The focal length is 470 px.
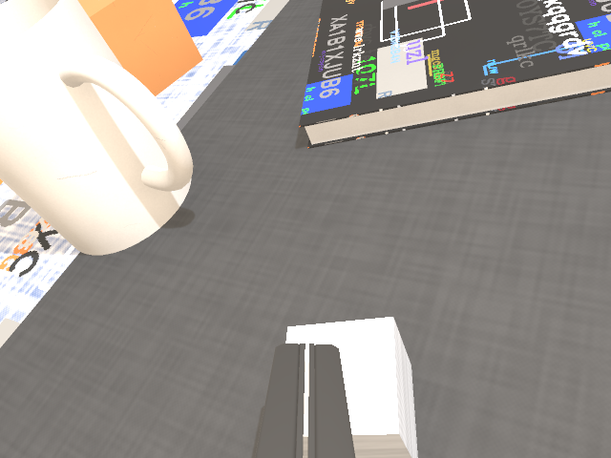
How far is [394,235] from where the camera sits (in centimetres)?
17.9

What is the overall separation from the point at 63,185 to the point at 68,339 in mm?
65

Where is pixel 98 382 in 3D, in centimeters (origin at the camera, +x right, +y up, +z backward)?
(-7.8, -5.8, -17.9)

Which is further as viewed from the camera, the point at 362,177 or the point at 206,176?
the point at 206,176

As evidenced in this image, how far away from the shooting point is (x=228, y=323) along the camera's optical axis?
6.97 inches

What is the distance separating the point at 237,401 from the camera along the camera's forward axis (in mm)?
155

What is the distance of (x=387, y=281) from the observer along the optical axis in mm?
166

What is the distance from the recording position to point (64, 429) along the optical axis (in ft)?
0.558

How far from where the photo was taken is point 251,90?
11.29 inches

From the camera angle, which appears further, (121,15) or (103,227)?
(121,15)

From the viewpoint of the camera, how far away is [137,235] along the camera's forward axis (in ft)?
0.733

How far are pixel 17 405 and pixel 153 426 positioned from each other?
0.066 m

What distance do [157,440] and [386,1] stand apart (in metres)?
0.252

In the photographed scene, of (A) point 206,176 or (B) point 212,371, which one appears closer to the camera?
(B) point 212,371

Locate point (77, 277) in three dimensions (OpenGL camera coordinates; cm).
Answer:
(-10.8, -2.3, -22.4)

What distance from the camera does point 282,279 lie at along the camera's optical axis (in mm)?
183

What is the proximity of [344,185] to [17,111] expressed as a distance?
12.8 centimetres
